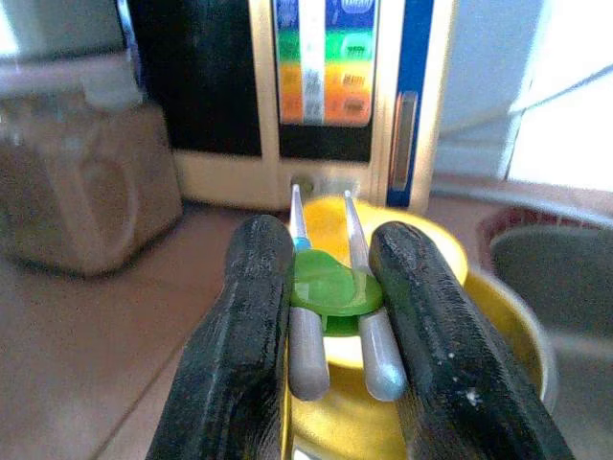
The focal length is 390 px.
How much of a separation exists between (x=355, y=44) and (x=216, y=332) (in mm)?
245

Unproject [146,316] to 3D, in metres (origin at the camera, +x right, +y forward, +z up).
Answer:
(-0.107, 0.252, -0.057)

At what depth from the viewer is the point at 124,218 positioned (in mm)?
276

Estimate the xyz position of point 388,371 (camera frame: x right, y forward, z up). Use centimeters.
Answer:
(1.4, 7.0, -2.6)

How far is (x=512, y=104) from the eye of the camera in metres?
0.40

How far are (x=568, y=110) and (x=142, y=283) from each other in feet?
1.42

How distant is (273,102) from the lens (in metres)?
0.29

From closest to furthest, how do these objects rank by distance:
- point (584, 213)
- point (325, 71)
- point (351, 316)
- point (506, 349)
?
point (506, 349) < point (351, 316) < point (325, 71) < point (584, 213)

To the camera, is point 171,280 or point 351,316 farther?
point 171,280

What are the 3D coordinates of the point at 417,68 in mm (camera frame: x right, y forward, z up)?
(72, 260, 108)

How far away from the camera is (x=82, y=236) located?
10.11 inches

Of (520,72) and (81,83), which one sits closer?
(81,83)

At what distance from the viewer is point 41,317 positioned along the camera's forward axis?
251 millimetres

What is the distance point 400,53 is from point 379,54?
0.045ft

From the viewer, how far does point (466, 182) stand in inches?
16.92

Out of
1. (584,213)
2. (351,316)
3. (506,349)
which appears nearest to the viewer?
(506,349)

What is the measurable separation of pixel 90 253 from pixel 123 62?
0.432 feet

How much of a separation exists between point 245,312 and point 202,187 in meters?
0.29

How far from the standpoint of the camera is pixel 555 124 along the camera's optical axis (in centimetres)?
40.4

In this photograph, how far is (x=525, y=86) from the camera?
0.39 meters

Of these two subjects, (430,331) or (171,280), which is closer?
(430,331)

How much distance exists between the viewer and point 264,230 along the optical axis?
3.66 inches
